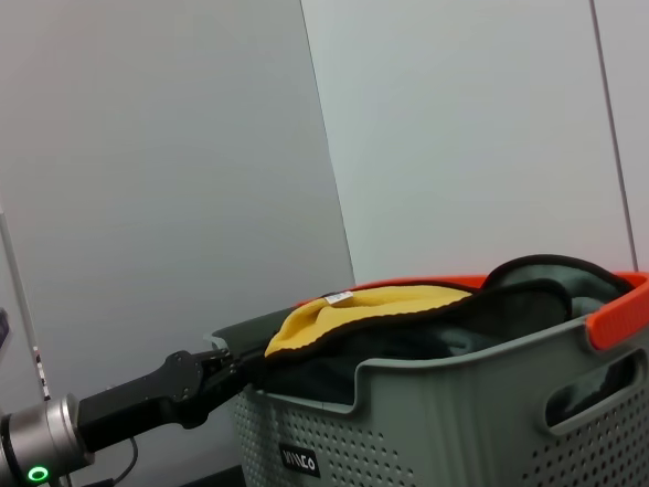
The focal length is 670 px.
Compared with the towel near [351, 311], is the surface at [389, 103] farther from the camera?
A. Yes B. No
A.
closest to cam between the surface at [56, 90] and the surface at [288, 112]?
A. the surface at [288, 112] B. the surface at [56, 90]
B.
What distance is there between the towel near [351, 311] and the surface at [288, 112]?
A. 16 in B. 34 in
A.
